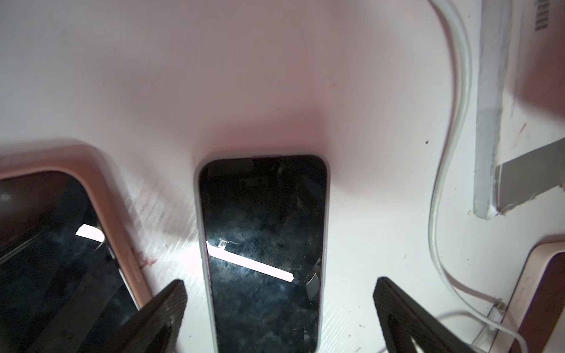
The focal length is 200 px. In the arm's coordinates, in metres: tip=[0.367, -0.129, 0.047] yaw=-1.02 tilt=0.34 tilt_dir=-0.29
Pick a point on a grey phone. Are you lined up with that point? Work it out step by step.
Grey phone: at (262, 229)
Spot straight below the gripper: (270, 254)
Offset right in the image ≈ -0.003 m
Offset up in the image ≈ 0.016 m
Image right, in the arm's axes = (cos(yaw), sin(yaw)) = (cos(-1.02), sin(-1.02)) = (0.523, -0.852)
Image up, in the arm's axes = (-sin(yaw), cos(yaw)) = (0.852, 0.523)
Move = offset right × image right + offset up × image up = -0.003 × (0.523, -0.852) + 0.016 × (0.852, 0.523) = (0.012, 0.011) m
Goal = tip + move = (0.367, -0.129) + (0.012, 0.011) = (0.379, -0.118) m
Distance to move = √(0.012² + 0.011²) = 0.016 m
Lined up (within 0.02 m)? 0.016 < 0.02, so yes
